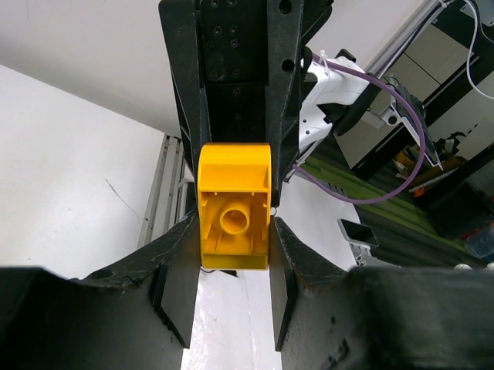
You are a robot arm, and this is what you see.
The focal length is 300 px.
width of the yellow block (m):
0.031
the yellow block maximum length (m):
0.058
